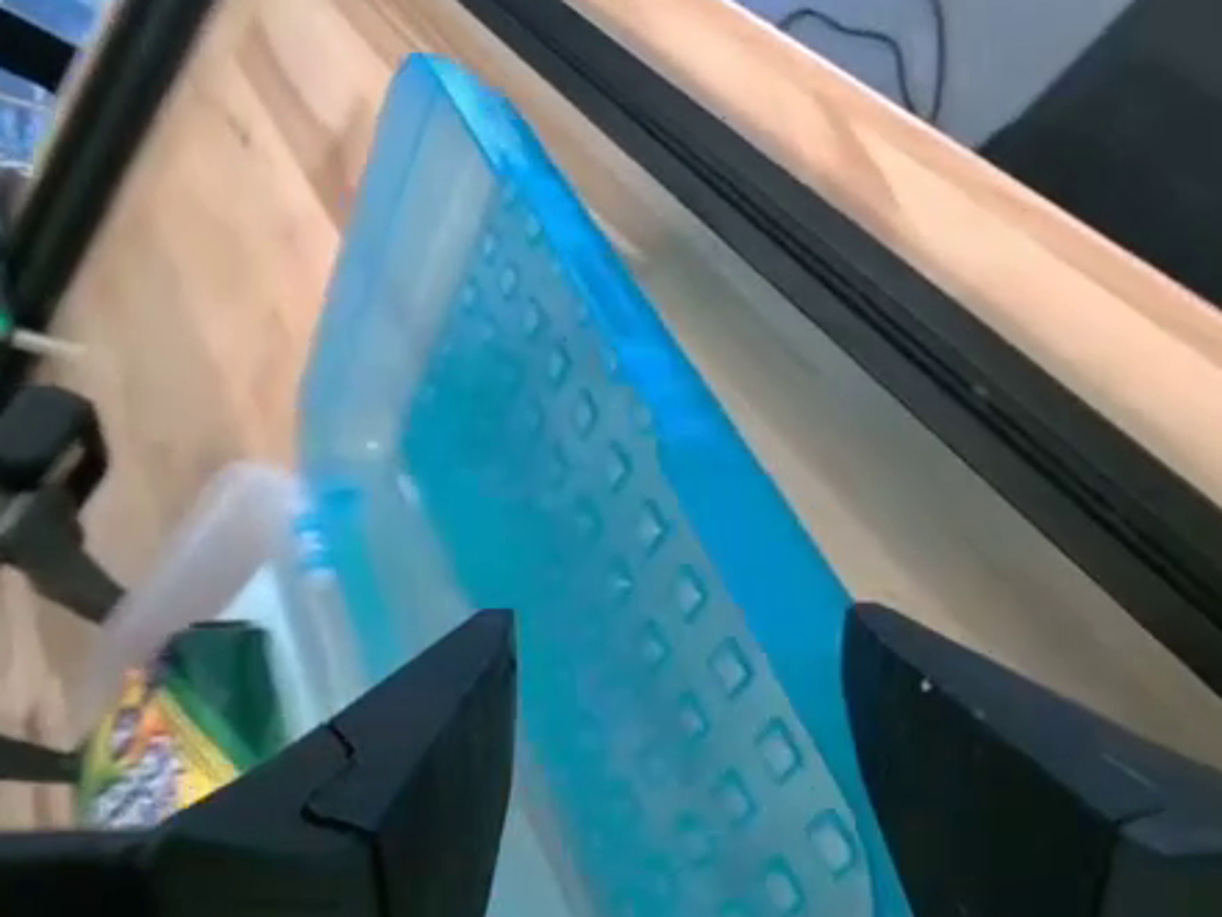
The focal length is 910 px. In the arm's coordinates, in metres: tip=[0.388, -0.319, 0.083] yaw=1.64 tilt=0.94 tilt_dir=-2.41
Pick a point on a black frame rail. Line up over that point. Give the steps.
Black frame rail: at (865, 248)
Where the gripper would land: (947, 699)
Error right in the image ≈ -0.001 m
Error up in the image ≈ 0.094 m
Image right, in the arm's axes = (cos(yaw), sin(yaw)) = (cos(1.64), sin(1.64)) = (-0.069, 0.998)
Image up, in the arm's axes = (-sin(yaw), cos(yaw)) = (-0.998, -0.069)
Move = error right × image right + error up × image up = -0.001 × (-0.069, 0.998) + 0.094 × (-0.998, -0.069) = (-0.094, -0.007) m
Target = tip + move = (0.388, -0.319) + (-0.094, -0.007) = (0.294, -0.326) m
Distance to move = √((-0.094)² + (-0.007)²) = 0.094 m
Already lined up (within 0.02 m)? 0.094 ≥ 0.02, so no
